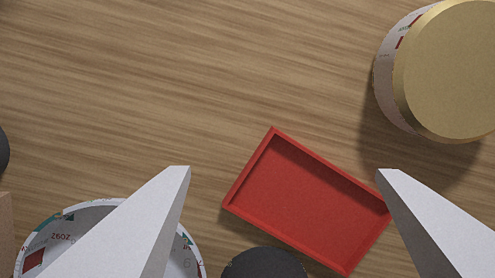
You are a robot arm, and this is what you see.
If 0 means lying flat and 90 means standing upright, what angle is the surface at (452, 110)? about 0 deg
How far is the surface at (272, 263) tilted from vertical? about 0 deg
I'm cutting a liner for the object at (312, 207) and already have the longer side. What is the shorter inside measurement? about 5.9 centimetres
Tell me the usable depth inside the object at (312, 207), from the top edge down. about 0.8 centimetres
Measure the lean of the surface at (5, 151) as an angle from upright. about 0 deg
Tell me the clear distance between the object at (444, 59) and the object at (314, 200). about 4.5 centimetres
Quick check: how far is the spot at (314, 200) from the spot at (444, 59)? about 11.8 centimetres
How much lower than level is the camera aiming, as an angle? about 78 deg
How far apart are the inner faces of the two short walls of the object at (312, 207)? about 10.2 centimetres
